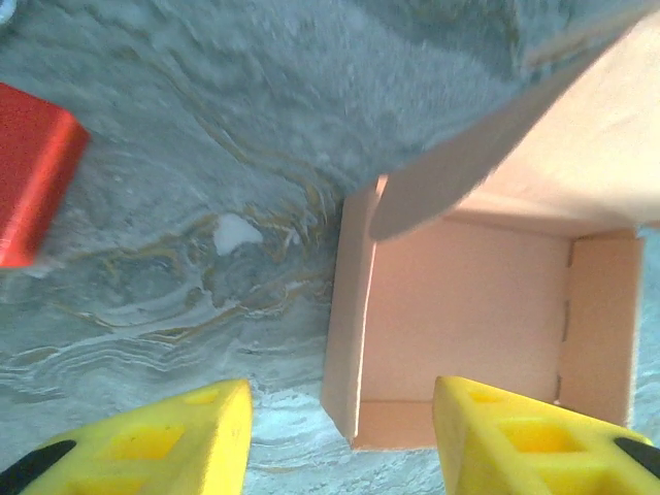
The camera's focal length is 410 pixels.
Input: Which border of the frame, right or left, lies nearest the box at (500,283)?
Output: right
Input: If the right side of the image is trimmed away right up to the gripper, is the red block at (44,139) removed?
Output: no
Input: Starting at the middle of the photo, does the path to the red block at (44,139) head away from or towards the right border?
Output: away from
